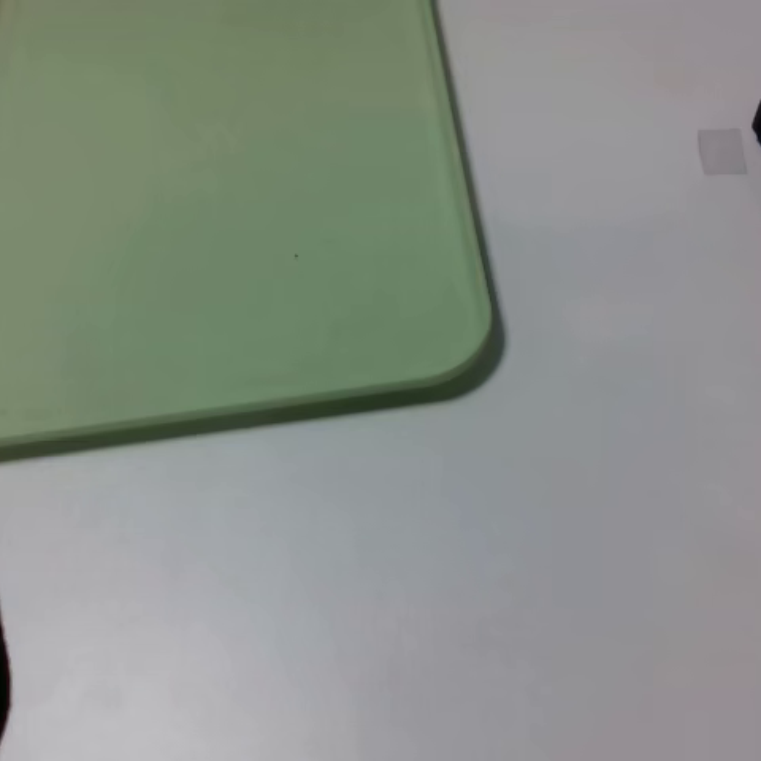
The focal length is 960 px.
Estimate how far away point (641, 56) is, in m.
0.507
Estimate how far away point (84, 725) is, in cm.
36.1
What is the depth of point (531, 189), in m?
0.470
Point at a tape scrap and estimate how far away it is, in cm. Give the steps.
Position in the image: (722, 151)
Opposite edges: (700, 152), (744, 150)
Size in pixels = √((744 - 700)² + (152 - 150)²) = 44 px
True size ≈ 2.0 cm
Depth = focal length · true size / size in pixels = 960 · 2.0 / 44 = 43.6 cm
